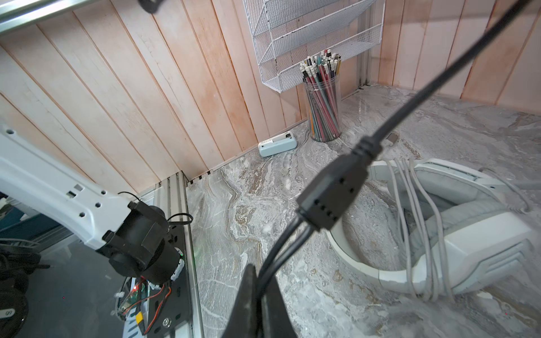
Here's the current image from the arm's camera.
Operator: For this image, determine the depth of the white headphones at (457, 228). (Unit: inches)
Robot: Somewhere near 7 inches.
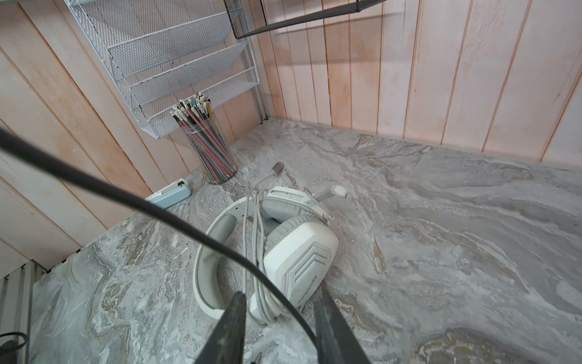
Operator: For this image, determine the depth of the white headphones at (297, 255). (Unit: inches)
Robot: Somewhere near 9 inches.
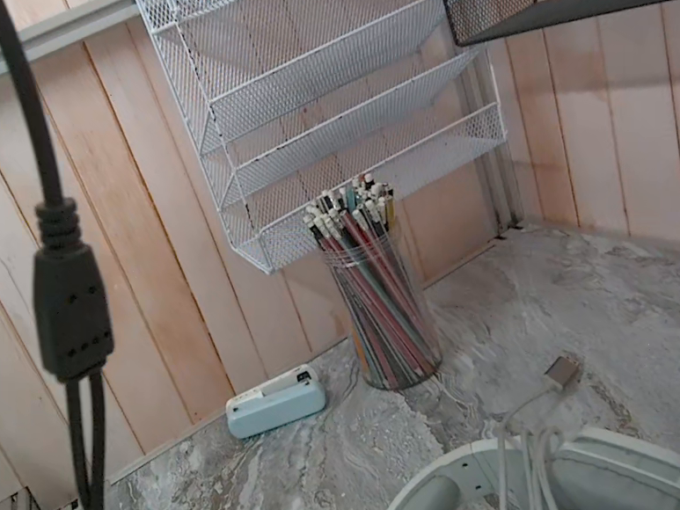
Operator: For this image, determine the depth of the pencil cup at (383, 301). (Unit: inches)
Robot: Somewhere near 23 inches.
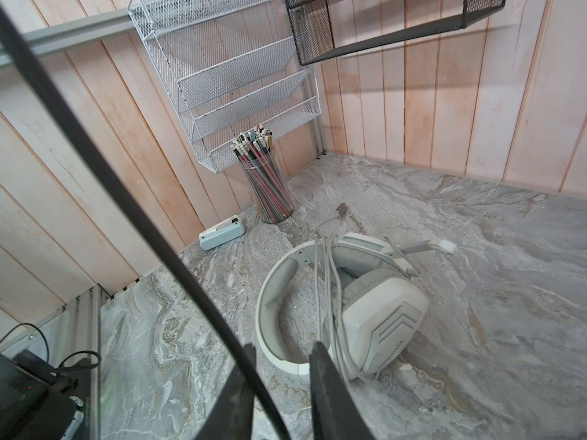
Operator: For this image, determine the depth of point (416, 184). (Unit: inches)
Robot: Somewhere near 21 inches.
